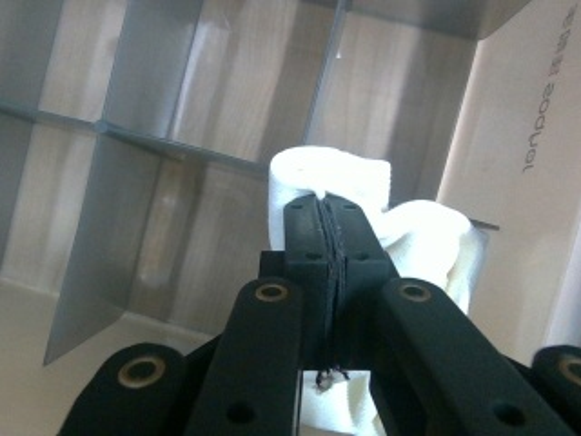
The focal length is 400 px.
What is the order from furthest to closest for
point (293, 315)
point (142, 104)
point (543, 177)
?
1. point (142, 104)
2. point (543, 177)
3. point (293, 315)

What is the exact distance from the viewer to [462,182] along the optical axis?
14.8cm

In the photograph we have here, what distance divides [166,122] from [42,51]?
0.203 ft

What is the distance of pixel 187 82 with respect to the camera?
0.537ft

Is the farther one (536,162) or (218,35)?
(218,35)

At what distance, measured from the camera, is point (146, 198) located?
159mm

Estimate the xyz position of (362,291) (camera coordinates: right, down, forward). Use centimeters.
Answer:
(1.4, 1.5, 7.8)

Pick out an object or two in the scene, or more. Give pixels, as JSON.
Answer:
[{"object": "crumpled white cloth", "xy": [427, 238]}]

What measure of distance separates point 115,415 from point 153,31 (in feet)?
0.423

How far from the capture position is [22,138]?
0.163 meters

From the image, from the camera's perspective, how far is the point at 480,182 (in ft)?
0.430

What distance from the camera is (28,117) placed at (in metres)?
0.156

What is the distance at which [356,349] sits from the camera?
0.262 feet

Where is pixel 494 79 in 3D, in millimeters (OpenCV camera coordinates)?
(74, -50, 143)

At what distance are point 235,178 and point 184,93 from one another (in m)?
0.042

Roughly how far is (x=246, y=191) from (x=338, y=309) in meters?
0.094

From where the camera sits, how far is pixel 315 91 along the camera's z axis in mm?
161

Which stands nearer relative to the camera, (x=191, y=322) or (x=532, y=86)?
(x=532, y=86)
